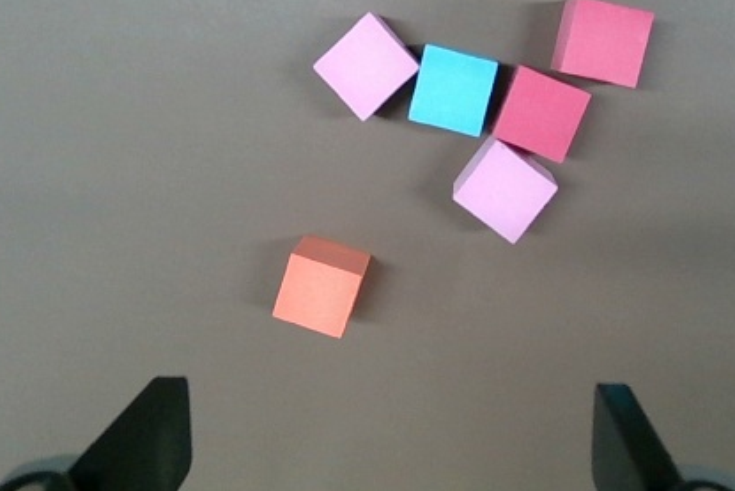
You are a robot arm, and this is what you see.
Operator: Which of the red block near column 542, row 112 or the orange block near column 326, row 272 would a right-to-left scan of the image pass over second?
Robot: The orange block.
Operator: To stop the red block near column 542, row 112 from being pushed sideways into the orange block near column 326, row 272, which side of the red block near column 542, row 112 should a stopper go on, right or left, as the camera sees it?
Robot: Left.
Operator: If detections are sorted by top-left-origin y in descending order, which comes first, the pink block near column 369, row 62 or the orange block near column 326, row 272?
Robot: The orange block.
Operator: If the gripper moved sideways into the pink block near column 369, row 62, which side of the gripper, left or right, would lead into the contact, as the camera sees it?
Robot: Left.
